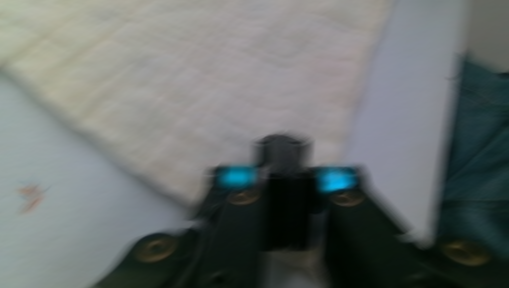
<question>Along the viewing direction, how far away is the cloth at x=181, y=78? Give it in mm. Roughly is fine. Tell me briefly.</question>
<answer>Approximately 136 millimetres.</answer>
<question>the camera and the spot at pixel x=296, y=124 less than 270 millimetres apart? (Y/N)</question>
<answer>Y</answer>
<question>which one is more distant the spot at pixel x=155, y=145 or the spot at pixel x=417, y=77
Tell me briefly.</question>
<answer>The spot at pixel x=417, y=77 lies farther out.</answer>
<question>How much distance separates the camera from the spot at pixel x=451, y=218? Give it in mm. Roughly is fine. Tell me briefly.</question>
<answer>It's 222 millimetres away.</answer>
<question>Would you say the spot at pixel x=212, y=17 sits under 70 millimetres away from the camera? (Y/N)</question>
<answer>N</answer>
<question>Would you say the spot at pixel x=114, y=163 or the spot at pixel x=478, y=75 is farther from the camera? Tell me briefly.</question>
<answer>The spot at pixel x=478, y=75 lies farther out.</answer>
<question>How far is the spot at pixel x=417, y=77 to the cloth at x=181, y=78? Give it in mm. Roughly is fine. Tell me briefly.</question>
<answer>Just about 140 millimetres.</answer>
